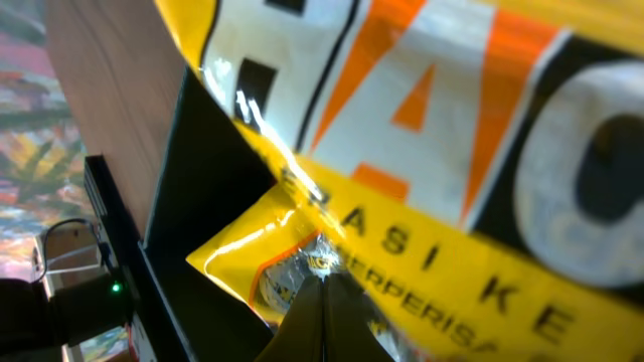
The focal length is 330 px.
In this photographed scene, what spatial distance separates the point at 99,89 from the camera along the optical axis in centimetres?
41.5

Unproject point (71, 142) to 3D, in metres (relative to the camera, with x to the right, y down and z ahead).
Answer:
(-0.862, -0.130, 1.128)

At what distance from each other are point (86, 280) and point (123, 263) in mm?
41

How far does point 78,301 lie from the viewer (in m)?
0.34

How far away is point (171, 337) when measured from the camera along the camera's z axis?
344 mm

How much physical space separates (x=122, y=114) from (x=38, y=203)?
127.6 cm

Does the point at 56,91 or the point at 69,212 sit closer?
the point at 56,91

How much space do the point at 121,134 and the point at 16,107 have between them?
2.855 ft

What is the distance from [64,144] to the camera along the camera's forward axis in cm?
112.1

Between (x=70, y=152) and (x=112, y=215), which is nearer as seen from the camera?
(x=112, y=215)

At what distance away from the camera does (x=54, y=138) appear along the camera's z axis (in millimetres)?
1083

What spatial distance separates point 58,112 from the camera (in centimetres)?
101.4

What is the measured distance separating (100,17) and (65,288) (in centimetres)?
30.4

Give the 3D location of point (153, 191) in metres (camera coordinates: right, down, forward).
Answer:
(-0.170, 0.012, 0.334)

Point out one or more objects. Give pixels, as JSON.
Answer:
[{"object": "yellow snack packet", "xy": [423, 151]}]

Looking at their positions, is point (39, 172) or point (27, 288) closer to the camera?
point (27, 288)

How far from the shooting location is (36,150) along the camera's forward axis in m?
1.08

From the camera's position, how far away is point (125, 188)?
1.315 feet
